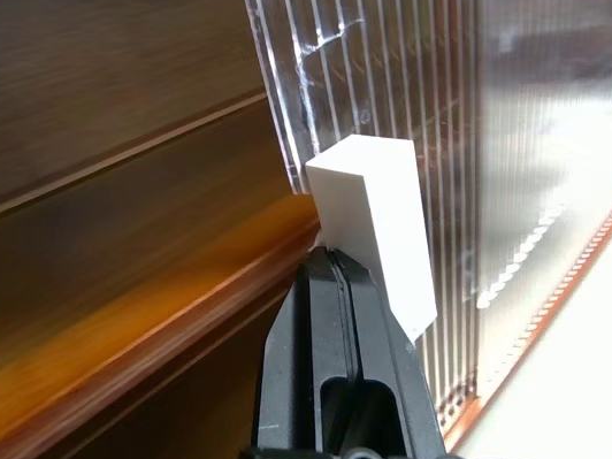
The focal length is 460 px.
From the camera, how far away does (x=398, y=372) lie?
0.237 feet

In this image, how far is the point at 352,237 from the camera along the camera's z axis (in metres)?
0.103

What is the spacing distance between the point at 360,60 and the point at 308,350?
8.6 cm

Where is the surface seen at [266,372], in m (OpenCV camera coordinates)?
(-0.006, 0.022, 0.069)

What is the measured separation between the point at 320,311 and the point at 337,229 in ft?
0.095

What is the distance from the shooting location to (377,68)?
0.129 m

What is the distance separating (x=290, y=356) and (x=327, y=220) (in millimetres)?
41

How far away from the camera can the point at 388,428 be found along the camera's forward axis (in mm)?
69

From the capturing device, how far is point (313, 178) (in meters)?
0.103

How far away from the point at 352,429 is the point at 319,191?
5.2cm

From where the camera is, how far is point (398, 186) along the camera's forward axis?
10.1cm

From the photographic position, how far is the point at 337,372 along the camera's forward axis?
70mm

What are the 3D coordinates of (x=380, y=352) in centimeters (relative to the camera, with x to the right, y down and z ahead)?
(1.2, 2.0, 7.5)

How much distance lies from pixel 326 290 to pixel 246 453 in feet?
0.120

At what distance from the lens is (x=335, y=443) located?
7.0 cm

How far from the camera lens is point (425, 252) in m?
0.112

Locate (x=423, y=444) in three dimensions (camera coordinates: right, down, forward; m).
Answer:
(0.017, 0.031, 0.066)

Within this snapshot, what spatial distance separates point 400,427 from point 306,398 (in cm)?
1.4
